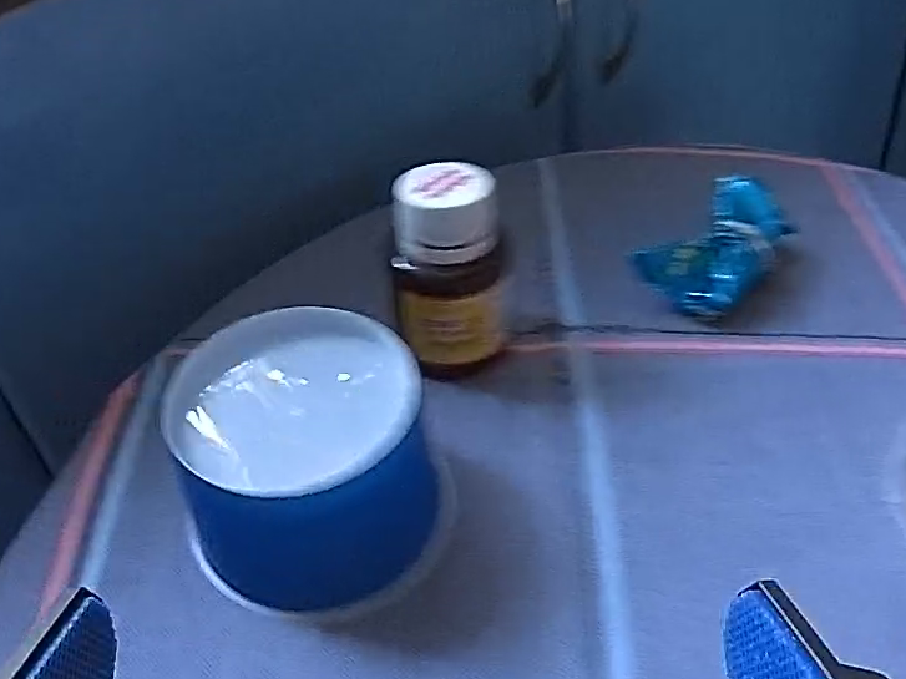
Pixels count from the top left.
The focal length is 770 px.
Side to side, the width of the blue tub is about 67 mm.
The camera sees the blue tub at a depth of 190 mm.
